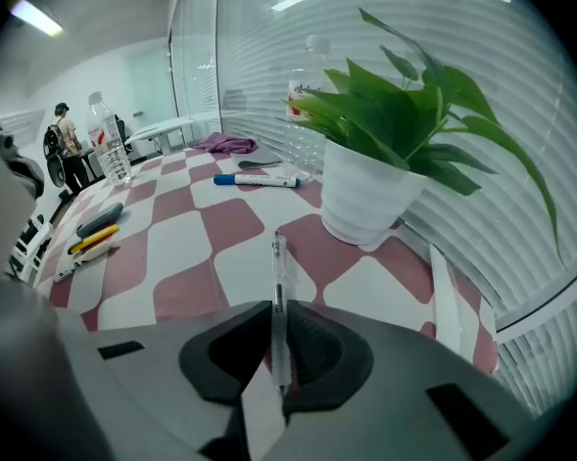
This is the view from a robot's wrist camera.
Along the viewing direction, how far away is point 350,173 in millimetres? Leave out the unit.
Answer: 108
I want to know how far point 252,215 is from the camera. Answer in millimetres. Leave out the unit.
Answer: 186
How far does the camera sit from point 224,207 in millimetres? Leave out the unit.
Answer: 193
